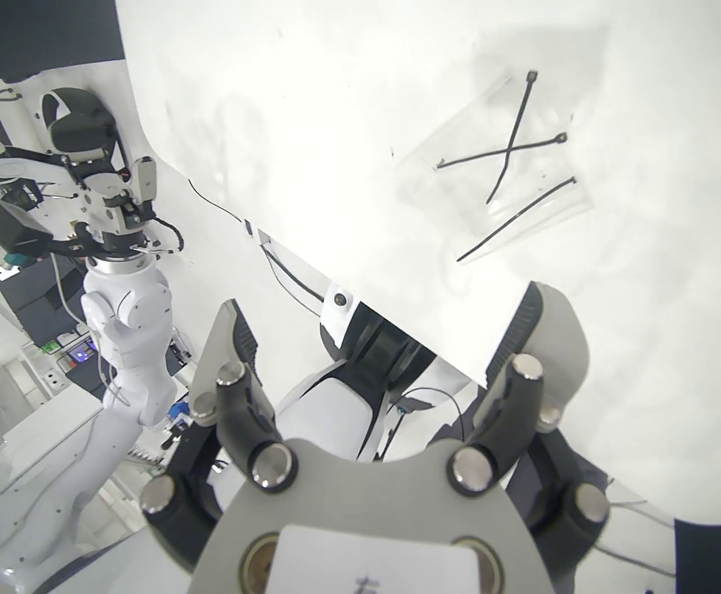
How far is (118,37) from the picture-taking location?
0.976 meters

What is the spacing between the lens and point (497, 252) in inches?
9.25

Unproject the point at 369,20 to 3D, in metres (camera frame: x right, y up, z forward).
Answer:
(-0.002, 0.191, 0.187)

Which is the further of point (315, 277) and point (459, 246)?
point (315, 277)

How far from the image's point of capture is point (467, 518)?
51mm

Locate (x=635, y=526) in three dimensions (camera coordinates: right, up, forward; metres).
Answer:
(1.346, -1.246, 1.241)

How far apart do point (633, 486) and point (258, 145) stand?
2.001 ft

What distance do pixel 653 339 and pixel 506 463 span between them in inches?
9.52

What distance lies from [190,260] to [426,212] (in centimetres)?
287.9

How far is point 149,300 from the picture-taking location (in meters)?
0.386

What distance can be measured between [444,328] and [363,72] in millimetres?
261

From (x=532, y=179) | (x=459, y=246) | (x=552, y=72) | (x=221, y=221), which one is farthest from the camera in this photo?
(x=221, y=221)

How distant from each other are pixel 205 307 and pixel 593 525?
135.37 inches

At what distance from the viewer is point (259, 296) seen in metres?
2.129

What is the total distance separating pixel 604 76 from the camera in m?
0.145

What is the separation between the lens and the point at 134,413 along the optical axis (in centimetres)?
51.9

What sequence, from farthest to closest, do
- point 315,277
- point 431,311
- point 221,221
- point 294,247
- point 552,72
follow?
point 221,221, point 315,277, point 294,247, point 431,311, point 552,72

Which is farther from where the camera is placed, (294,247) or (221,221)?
(221,221)

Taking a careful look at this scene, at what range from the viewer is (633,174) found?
0.162m

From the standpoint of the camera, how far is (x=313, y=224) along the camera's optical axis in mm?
331

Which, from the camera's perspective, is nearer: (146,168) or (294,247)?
(146,168)

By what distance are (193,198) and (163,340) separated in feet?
6.043

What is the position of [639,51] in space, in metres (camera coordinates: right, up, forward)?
(0.143, 0.125, 0.131)
